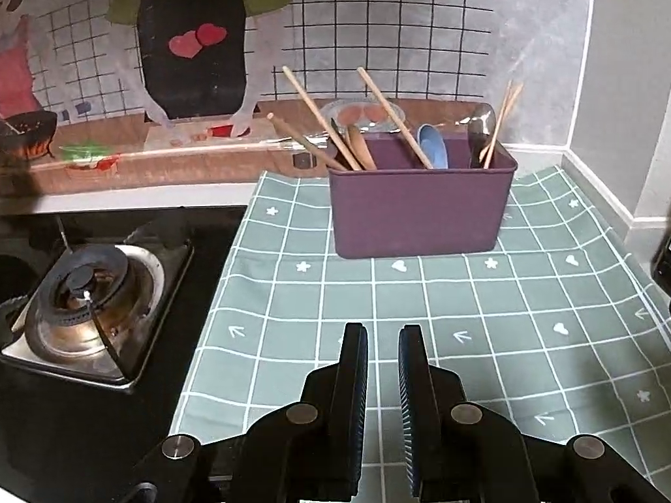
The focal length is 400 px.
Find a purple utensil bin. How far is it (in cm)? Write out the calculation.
Position in the image: (404, 208)
Endpoints: (330, 197), (509, 190)
Size in the image = √((509 - 330)² + (197 - 190)²) = 179 px
True size ≈ 18.2 cm
Distance from the camera = focal length · true size / size in the image = 400 · 18.2 / 179 = 40.7 cm
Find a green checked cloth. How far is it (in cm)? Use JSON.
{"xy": [553, 331], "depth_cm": 34.3}
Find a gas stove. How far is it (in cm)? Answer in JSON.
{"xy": [56, 381], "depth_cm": 26.0}
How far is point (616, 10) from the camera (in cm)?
38.7
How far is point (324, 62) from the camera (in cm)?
48.8
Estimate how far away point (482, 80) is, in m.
0.51
